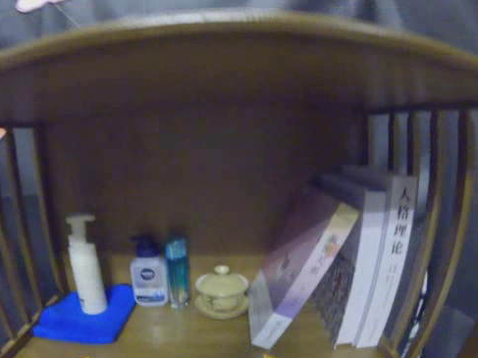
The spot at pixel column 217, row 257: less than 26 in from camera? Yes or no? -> yes
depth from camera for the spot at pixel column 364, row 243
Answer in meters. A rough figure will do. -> 0.33 m
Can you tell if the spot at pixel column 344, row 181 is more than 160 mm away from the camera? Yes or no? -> yes
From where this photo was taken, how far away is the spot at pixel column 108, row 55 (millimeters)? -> 188 mm
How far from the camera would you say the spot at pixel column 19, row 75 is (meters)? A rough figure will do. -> 0.18 m
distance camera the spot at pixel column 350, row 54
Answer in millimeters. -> 199 mm
